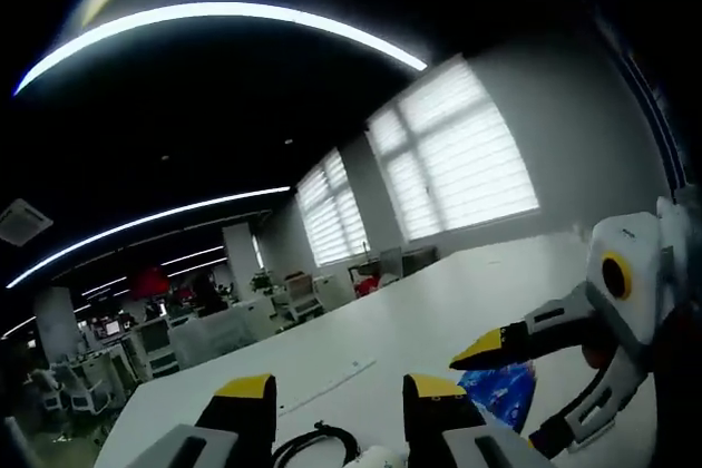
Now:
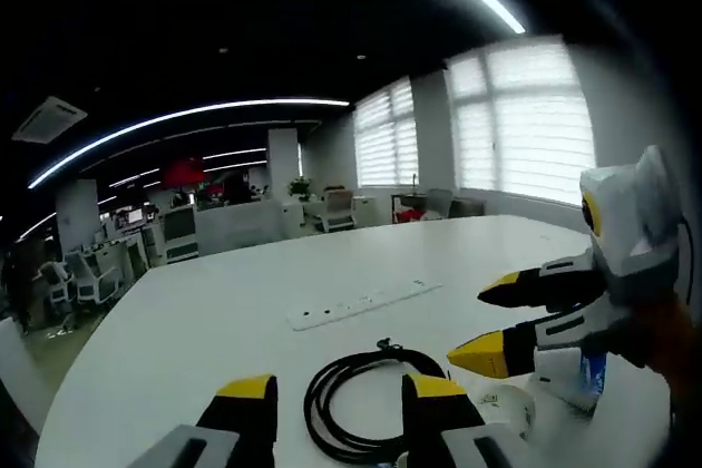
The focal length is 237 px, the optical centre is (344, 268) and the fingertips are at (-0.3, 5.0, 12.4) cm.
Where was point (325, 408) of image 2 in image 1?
out of view
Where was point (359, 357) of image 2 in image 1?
[301, 437]
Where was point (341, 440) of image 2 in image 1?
out of view
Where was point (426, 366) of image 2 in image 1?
[350, 442]
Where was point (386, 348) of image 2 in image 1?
[320, 427]
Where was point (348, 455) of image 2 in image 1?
out of view
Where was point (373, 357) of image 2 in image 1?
[312, 435]
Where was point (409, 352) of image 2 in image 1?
[336, 430]
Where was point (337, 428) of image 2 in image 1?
out of view
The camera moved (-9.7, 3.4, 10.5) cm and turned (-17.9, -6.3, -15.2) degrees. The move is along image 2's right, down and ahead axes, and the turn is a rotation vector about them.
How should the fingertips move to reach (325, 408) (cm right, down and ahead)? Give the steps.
Same point in image 1: out of view, so can't triangulate
Depth by eye ≈ 18.8 cm
Right of the camera ≈ -1.7 cm
Down from the camera ≈ 12.7 cm
Offset = (right, down, depth) - fingertips = (-1.7, 12.7, 18.8) - (-0.3, 5.0, 12.4) = (-1.4, 7.7, 6.4) cm
Between the fingers? no
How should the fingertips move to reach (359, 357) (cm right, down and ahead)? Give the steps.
Same point in image 1: (301, 437)
Lens distortion: too large to triangulate
Depth by eye ≈ 25.1 cm
Right of the camera ≈ 1.6 cm
Down from the camera ≈ 9.9 cm
Offset = (right, down, depth) - fingertips = (1.6, 9.9, 25.1) - (-0.3, 5.0, 12.4) = (1.9, 4.9, 12.7) cm
Between the fingers? no
